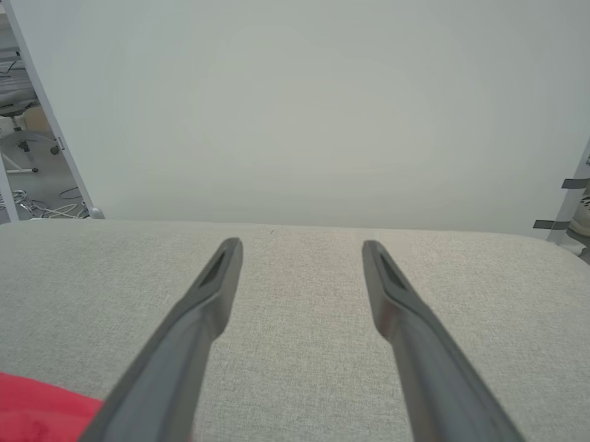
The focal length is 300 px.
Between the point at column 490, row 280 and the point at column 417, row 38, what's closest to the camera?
the point at column 490, row 280
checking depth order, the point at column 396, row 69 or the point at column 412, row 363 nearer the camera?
the point at column 412, row 363
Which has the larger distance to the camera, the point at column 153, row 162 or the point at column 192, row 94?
the point at column 153, row 162
